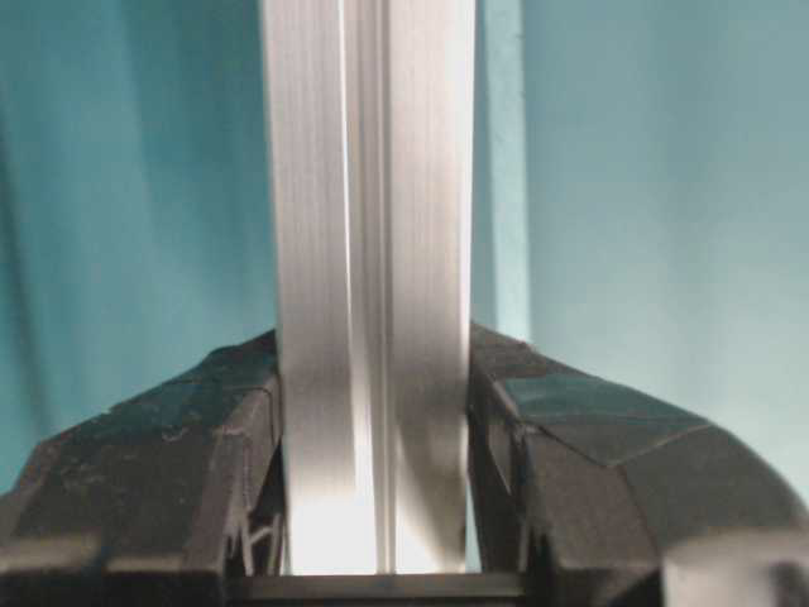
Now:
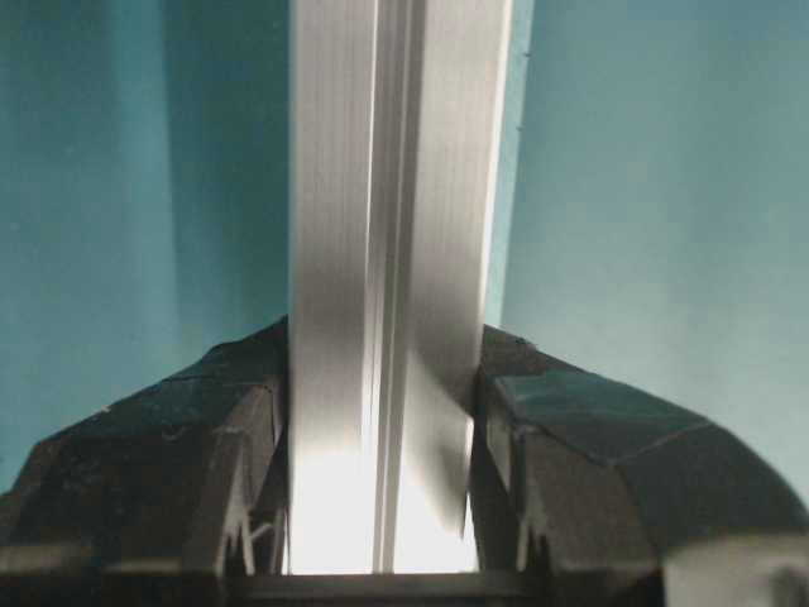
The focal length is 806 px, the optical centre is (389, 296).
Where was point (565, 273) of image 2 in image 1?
[565, 224]
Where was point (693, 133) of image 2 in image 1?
[637, 112]
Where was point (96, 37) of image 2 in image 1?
[230, 103]
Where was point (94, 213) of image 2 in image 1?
[234, 221]
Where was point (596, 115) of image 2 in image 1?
[567, 109]
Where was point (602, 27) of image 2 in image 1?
[560, 50]
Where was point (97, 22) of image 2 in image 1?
[230, 94]
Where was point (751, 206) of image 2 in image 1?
[690, 158]
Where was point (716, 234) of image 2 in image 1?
[669, 182]
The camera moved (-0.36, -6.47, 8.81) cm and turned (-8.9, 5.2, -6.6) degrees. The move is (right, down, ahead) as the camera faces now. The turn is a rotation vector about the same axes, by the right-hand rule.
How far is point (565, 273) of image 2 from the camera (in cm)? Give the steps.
Match in image 1: (565, 224)
Lens distortion: small
With the camera's turn undone = (565, 224) rotated by (8.9, -5.2, 6.6) degrees = (507, 114)
Disparity in y = 114 − 273 = -159 px
Pixels from centre = 114 − 296 = -182 px
Depth = (focal length × move down − pixels from centre × move ahead) ÷ disparity = (806 × (-6.47) − (-182) × 8.81) ÷ (-159) = (-5214.82 − (-1603.42)) ÷ (-159) = -3611.4 ÷ (-159) = 22.7 cm
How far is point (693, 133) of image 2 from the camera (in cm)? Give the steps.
Match in image 1: (637, 112)
Lens distortion: small
With the camera's turn undone = (637, 112) rotated by (8.9, -5.2, 6.6) degrees = (595, 8)
Disparity in y = 8 − 133 = -125 px
Pixels from centre = 8 − 296 = -288 px
Depth = (focal length × move down − pixels from centre × move ahead) ÷ disparity = (806 × (-6.47) − (-288) × 8.81) ÷ (-125) = (-5214.82 − (-2537.28)) ÷ (-125) = -2677.54 ÷ (-125) = 21.4 cm
